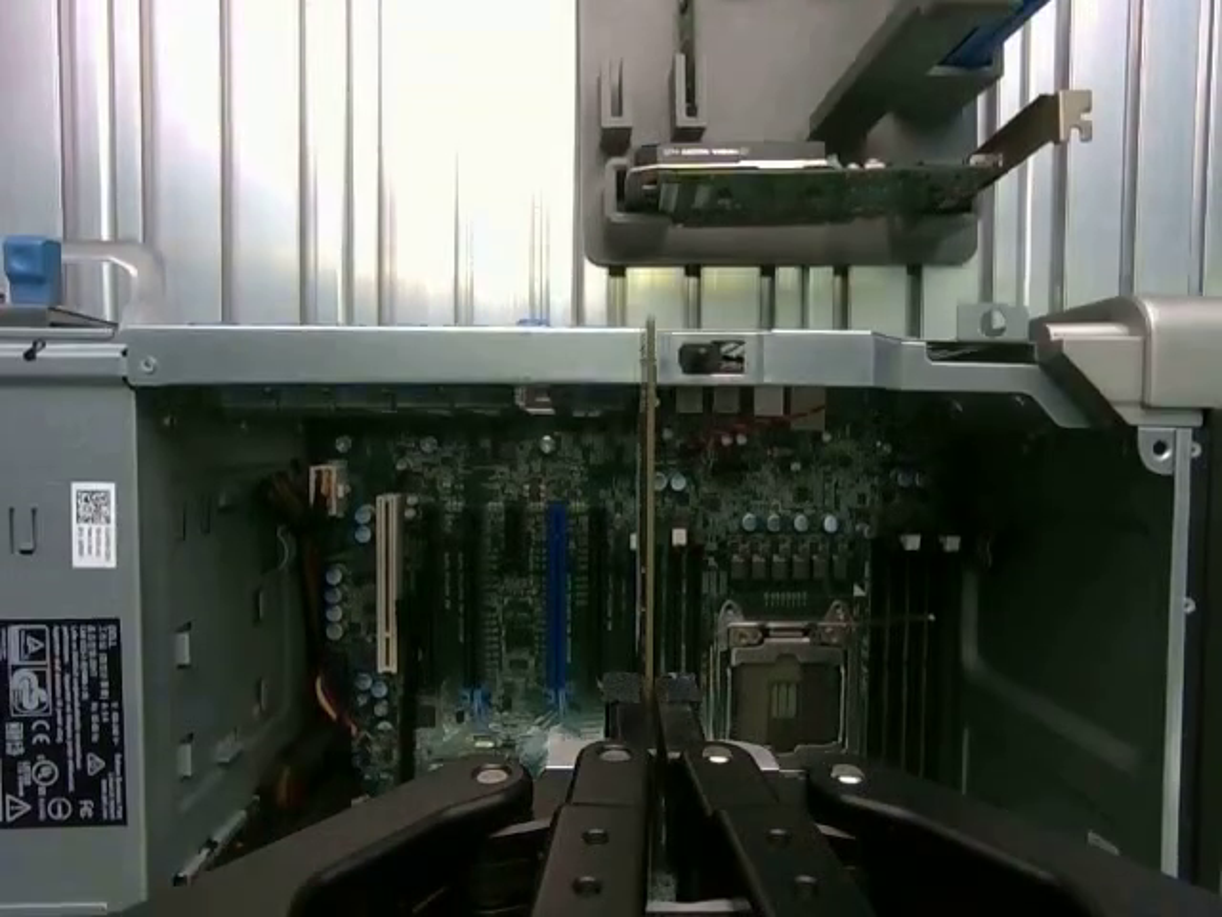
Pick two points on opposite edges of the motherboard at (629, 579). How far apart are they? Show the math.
Real size ~ 27.5 cm
Edge pixels: (323, 609), (869, 556)
Apparent size = sqrt((869 - 323)**2 + (609 - 556)**2) = 549 px
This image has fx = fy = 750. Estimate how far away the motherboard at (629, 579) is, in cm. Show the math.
Distance from the camera = focal length * real size / apparent size = 750 * 27.5 / 549 = 37.6 cm
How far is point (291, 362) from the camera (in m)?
0.22
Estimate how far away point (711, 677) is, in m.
0.38
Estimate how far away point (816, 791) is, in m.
0.10
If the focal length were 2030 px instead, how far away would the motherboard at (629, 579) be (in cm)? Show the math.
Distance from the camera = focal length * real size / apparent size = 2030 * 27.5 / 549 = 101.7 cm
